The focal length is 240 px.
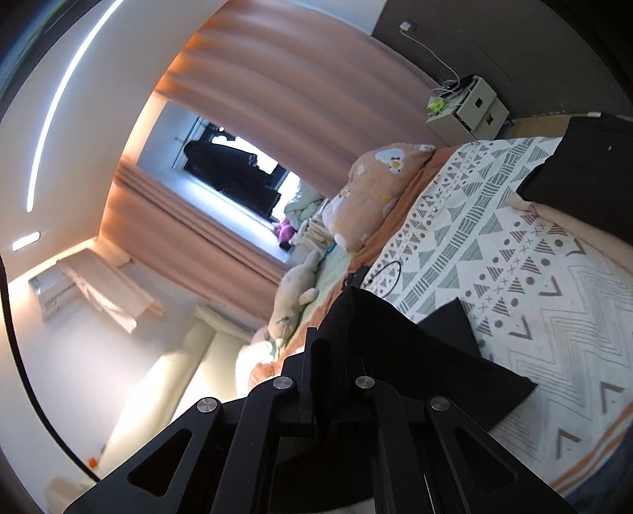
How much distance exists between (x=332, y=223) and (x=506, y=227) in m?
0.94

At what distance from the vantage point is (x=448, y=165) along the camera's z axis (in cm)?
72.9

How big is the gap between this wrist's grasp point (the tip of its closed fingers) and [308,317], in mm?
1239

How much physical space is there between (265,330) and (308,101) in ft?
5.90

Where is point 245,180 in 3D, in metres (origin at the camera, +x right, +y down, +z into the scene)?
(-0.643, -0.780, 1.925)

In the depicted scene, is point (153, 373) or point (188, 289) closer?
point (153, 373)

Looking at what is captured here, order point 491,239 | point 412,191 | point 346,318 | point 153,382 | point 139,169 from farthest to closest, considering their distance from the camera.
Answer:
point 139,169, point 153,382, point 412,191, point 491,239, point 346,318

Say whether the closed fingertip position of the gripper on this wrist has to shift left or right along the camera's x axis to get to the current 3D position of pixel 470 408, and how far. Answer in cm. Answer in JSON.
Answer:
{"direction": "right", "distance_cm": 17.0}

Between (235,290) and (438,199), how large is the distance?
1.69 m

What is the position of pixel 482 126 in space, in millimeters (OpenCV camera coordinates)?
(983, -880, 1037)

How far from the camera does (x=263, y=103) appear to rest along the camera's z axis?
1389 millimetres

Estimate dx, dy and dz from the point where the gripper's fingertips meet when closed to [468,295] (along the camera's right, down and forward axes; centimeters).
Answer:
(30.4, 1.3, 30.6)

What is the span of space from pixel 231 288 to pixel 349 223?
1225 millimetres

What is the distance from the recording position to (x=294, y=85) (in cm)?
134.3

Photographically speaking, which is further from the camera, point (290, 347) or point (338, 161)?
point (338, 161)

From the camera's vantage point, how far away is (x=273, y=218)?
8.899 ft

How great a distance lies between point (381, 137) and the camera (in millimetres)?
1474

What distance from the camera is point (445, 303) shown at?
48.7cm

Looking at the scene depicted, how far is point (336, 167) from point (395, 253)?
1.01 m

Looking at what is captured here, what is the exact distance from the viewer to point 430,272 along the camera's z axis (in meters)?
0.60

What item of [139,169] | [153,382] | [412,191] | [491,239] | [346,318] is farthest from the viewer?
[139,169]

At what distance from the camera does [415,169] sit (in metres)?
0.97

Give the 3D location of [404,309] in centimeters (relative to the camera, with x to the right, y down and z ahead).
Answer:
(22.8, 10.1, 62.4)

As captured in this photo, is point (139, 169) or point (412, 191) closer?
point (412, 191)

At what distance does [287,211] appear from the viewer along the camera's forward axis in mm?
2088

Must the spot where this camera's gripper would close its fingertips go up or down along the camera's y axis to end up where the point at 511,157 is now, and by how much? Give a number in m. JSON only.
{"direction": "up", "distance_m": 0.341}

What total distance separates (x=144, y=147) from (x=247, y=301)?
1718mm
